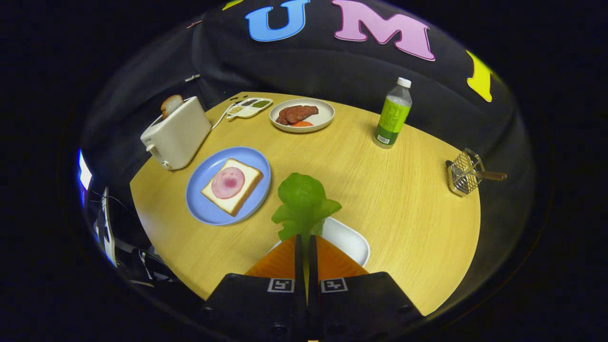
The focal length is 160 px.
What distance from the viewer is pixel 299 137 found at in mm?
405

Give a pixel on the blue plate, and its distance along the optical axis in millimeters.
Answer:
(202, 209), 255 millimeters

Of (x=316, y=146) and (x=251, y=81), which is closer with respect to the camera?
(x=316, y=146)

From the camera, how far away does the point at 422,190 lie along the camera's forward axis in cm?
28.4

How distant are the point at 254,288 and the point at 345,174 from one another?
293 mm

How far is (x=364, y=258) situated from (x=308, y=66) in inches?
28.74

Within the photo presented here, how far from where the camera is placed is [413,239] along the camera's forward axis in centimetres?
21.9

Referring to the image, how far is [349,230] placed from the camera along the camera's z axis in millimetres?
235

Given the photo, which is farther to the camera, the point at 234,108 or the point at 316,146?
the point at 234,108

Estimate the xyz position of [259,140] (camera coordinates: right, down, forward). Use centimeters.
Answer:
(-13.7, -11.7, 40.5)

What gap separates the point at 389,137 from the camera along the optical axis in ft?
1.120

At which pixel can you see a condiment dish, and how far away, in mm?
(249, 108), 511 mm

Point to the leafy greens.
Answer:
[304,202]

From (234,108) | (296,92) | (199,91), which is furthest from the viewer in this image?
(199,91)

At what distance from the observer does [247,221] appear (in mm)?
256

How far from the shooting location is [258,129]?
44.2 cm

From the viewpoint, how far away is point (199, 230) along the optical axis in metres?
0.238

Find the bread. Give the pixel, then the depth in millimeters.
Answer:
[247, 183], 281 millimeters

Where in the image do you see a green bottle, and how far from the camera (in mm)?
(393, 114), 285 mm

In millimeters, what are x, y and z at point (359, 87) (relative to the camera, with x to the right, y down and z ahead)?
(196, -395, 481)

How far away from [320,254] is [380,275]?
0.176ft

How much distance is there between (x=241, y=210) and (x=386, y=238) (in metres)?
0.265

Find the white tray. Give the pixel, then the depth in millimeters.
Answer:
[351, 240], 227 millimeters
